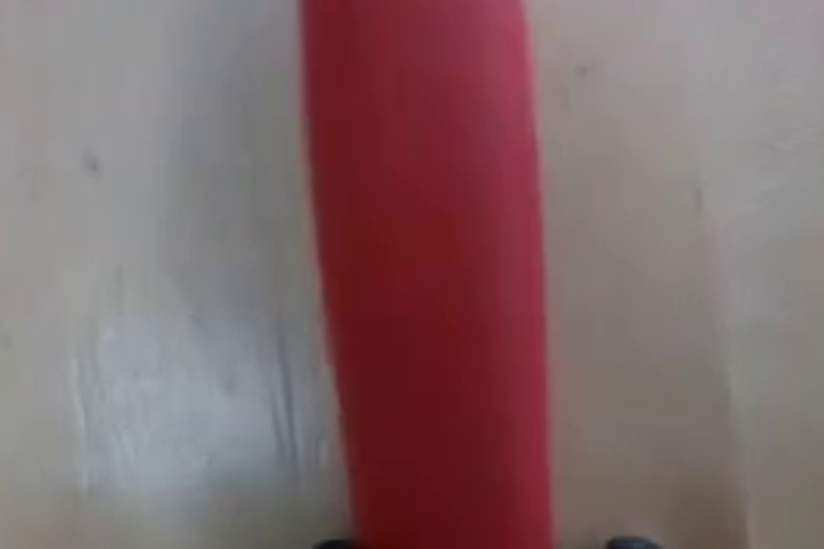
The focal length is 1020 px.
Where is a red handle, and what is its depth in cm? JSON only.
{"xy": [416, 38], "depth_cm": 7.2}
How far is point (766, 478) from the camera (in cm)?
8.6
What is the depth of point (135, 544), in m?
0.084
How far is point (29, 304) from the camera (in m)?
0.081
